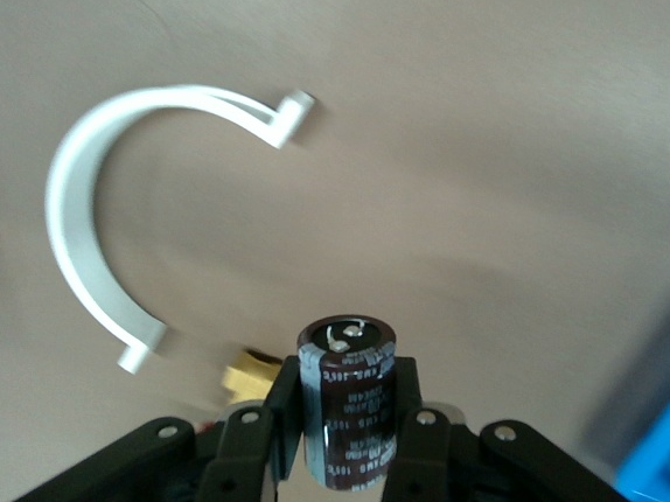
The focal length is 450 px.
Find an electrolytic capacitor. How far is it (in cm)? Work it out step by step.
Position in the image: (348, 397)
Edge pixels: (304, 403), (394, 402)
Size in pixels = √((394 - 304)² + (403 - 402)²) = 90 px
Actual size ≈ 2.6 cm
Distance from the camera = focal length · actual size / size in pixels = 450 · 2.6 / 90 = 13.0 cm
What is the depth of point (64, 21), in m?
0.234
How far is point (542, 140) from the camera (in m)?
0.238
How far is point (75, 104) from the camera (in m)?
0.247
